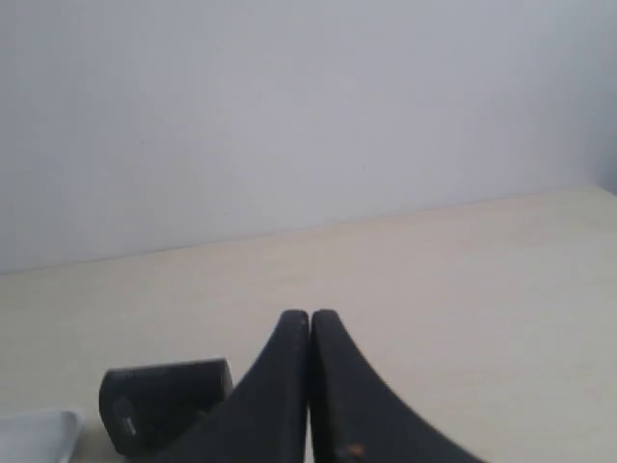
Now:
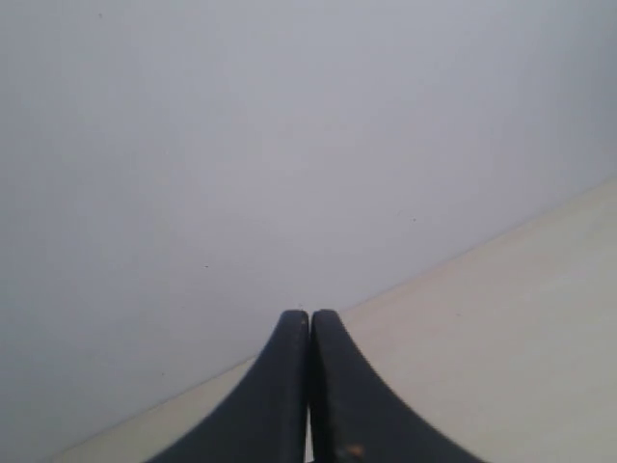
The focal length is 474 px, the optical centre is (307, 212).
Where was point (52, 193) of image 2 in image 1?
out of view
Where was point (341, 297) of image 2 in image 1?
[269, 219]
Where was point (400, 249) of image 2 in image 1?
[341, 191]
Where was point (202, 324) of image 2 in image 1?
[120, 202]
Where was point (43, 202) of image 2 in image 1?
out of view
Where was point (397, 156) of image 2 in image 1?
[371, 100]
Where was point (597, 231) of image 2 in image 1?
[520, 232]
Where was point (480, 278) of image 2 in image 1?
[404, 241]
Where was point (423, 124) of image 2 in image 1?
[406, 78]
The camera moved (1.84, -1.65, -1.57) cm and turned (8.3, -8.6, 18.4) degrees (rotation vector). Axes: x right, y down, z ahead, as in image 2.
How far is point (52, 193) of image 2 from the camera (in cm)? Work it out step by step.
Same point in image 1: out of view, so can't triangulate
Estimated depth ≈ 64.6 cm
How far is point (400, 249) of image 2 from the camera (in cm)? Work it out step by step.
Same point in image 1: (341, 191)
Lens distortion: small
With the camera's turn undone = (341, 191) rotated by (-8.3, 8.6, -18.4) degrees = (415, 238)
Parallax in x = 415 - 400 = 15 px
Pixels from centre = 415 - 307 = 108 px
Depth = (focal length × move right - pixels from centre × move ahead) / parallax = (474 × 1.84 - 108 × (-1.57)) / 15 = (872.16 - (-169.56)) / 15 = 1041.72 / 15 = 69.4 cm
